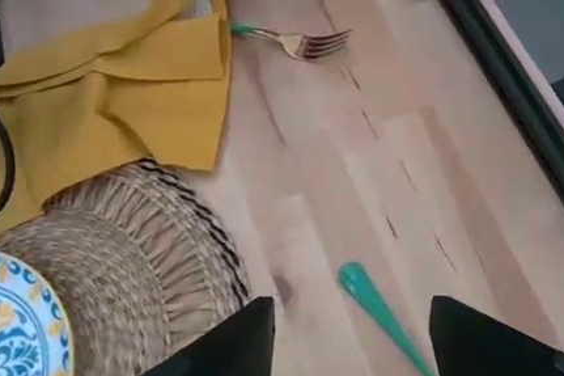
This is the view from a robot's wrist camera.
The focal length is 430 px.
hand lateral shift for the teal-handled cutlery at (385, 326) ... right: 4.5 centimetres
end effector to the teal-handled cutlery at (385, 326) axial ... 17.2 centimetres
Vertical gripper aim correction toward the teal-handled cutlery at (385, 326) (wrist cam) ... down
